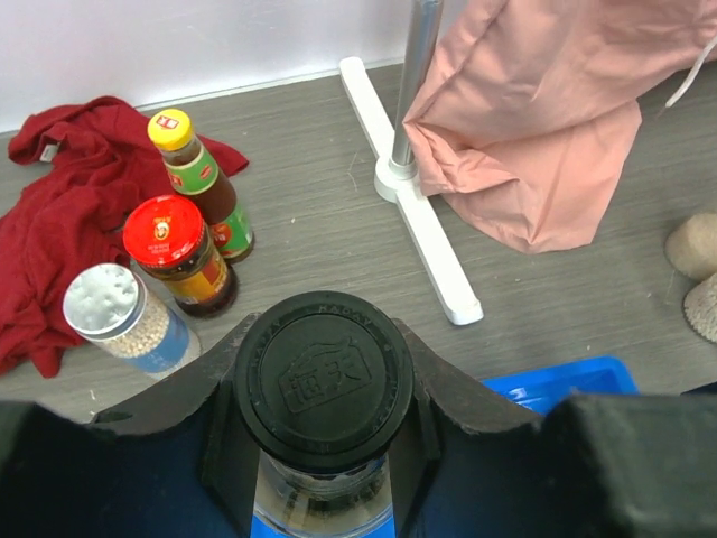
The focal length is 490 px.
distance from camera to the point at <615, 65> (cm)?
roughly 46.5 cm

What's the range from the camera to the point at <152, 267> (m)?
roughly 0.374 m

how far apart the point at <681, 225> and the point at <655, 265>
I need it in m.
roughly 0.044 m

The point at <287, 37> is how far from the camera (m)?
roughly 0.604 m

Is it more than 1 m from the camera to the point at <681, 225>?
no

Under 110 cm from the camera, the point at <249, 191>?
yes

